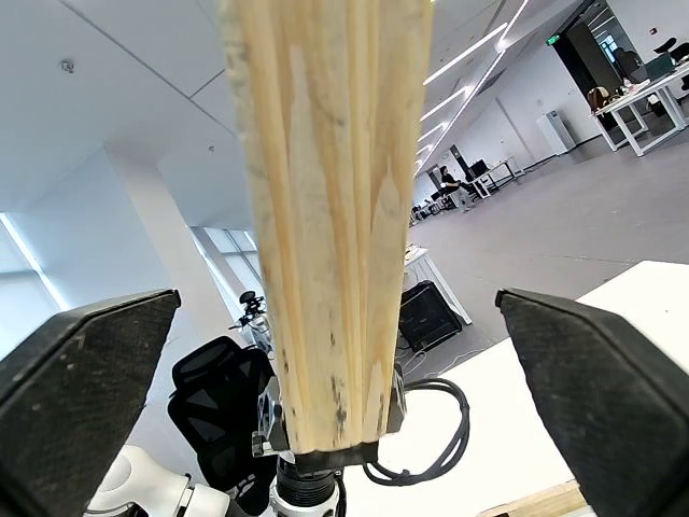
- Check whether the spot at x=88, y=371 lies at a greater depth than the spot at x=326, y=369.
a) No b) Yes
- a
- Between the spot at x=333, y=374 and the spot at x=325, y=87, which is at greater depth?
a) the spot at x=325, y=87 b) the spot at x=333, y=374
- b
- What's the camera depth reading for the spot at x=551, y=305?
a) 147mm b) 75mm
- b
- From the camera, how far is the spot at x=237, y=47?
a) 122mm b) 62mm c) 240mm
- b
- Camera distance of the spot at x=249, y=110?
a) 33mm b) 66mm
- b
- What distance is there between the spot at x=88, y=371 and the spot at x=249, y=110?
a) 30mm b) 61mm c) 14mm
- b
